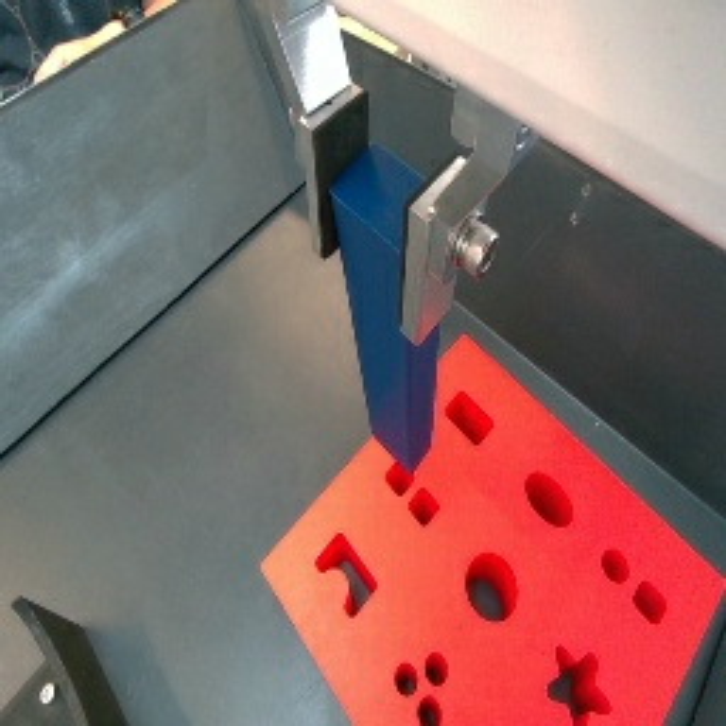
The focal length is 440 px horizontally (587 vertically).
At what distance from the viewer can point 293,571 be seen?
1.042 feet

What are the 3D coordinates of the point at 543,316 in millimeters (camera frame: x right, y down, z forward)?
(177, -33, 415)

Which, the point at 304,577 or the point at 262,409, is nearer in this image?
the point at 304,577

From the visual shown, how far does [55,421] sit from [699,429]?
590mm

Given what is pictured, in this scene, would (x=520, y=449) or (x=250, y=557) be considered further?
(x=250, y=557)

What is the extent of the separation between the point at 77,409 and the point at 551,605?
1.488 ft

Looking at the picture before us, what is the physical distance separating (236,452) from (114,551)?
12.0 cm

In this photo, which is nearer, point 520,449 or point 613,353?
point 520,449

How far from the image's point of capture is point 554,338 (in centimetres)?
41.5

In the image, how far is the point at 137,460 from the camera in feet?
1.381

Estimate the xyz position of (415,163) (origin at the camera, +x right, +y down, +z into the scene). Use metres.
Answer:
(0.065, -0.162, 0.478)

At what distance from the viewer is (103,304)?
0.471 metres

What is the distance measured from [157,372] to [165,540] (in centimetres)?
14.2

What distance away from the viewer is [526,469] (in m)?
0.341

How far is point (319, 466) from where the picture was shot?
0.407 m

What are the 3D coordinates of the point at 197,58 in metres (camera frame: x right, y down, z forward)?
(-0.189, -0.274, 0.525)

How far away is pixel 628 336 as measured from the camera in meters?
0.366

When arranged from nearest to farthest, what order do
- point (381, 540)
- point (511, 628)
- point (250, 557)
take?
point (511, 628), point (381, 540), point (250, 557)

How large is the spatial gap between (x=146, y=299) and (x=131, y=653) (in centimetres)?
27.3

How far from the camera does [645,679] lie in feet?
0.904

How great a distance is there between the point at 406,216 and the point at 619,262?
306 mm

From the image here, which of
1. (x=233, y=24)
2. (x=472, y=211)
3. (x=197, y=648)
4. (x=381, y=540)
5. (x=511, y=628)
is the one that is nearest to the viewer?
(x=472, y=211)

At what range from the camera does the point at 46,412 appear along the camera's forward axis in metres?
0.448
